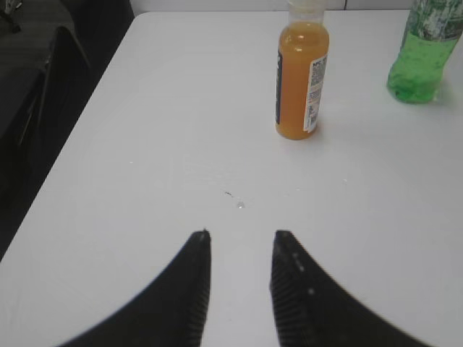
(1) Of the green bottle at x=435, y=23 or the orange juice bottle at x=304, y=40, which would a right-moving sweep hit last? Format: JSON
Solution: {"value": "the green bottle"}
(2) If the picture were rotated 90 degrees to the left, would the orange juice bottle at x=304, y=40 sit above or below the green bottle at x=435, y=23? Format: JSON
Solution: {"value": "below"}
